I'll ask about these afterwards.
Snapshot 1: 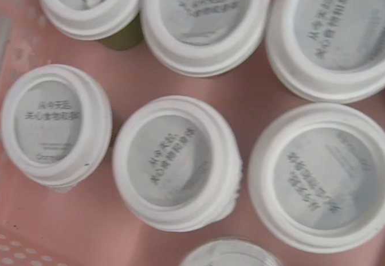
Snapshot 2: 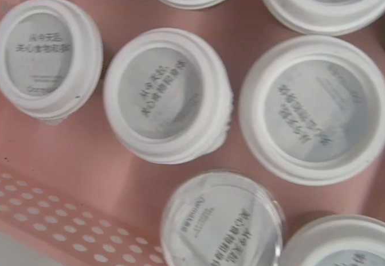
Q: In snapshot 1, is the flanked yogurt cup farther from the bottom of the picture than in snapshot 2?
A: no
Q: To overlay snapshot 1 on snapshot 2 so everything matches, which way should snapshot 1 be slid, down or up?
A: up
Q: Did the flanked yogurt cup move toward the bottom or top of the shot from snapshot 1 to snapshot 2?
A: top
